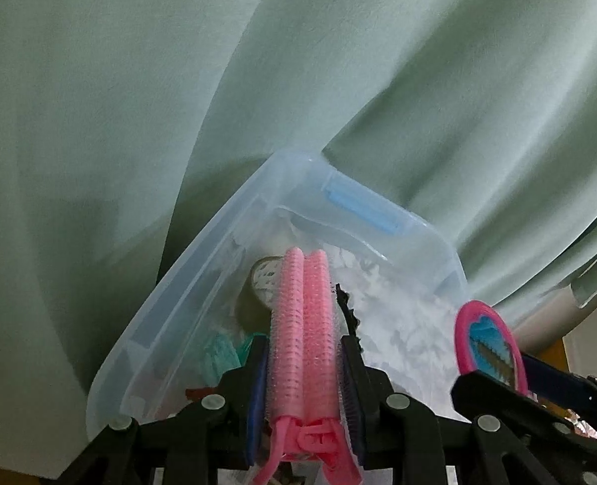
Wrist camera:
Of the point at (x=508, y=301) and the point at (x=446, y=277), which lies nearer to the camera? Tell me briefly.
The point at (x=446, y=277) is nearer the lens.

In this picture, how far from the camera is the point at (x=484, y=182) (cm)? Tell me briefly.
Somewhere near 35.1 cm.

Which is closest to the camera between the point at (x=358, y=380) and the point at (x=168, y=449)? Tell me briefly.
It looks like the point at (x=168, y=449) is nearer.

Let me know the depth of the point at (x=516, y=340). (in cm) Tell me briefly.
Somewhere near 50.2 cm.

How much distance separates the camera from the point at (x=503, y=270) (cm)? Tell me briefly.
The point at (x=503, y=270) sits about 40.5 cm away.

